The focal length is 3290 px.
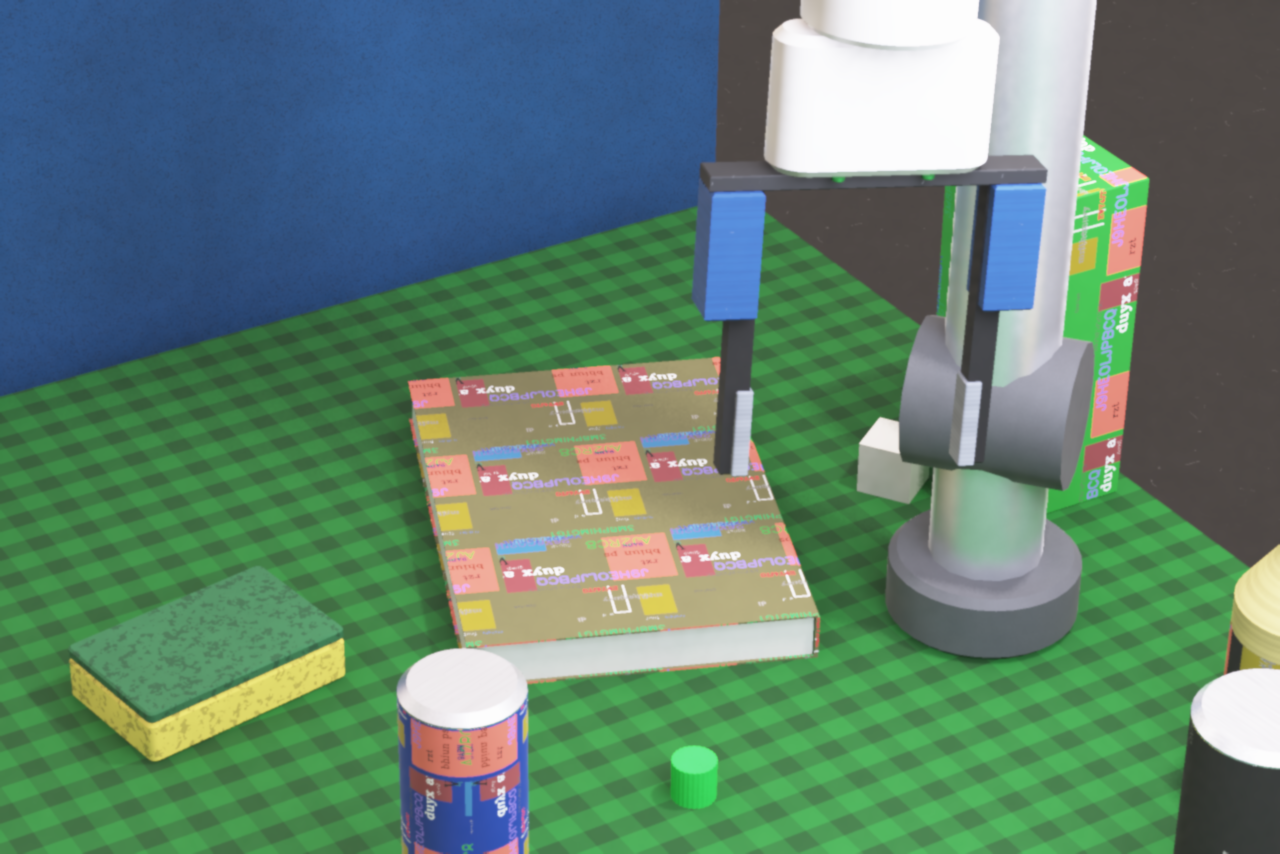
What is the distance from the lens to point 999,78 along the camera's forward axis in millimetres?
1452

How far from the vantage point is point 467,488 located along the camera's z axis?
5.451ft

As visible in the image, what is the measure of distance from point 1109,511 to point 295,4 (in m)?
0.530

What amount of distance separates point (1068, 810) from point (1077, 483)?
0.844 feet

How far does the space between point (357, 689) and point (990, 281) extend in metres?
0.460

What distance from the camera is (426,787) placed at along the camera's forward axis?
4.374ft

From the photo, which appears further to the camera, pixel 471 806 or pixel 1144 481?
pixel 1144 481

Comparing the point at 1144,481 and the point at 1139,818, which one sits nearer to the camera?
the point at 1139,818

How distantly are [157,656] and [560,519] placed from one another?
0.734 feet

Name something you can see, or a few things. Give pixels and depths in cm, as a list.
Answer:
- block (887,465): 169.3 cm
- sponge (206,662): 152.3 cm

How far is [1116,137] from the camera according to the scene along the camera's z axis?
3.513 metres

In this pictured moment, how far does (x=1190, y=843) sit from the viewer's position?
136.1cm

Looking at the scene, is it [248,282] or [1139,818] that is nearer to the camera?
[1139,818]

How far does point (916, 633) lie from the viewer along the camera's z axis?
1587 millimetres

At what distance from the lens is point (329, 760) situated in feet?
4.945

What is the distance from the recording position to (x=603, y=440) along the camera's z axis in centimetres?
170.2

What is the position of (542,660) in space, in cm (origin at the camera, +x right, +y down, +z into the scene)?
(-4.6, 11.1, 155.7)

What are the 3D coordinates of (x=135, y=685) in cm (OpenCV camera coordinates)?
(-23.1, 11.8, 150.7)
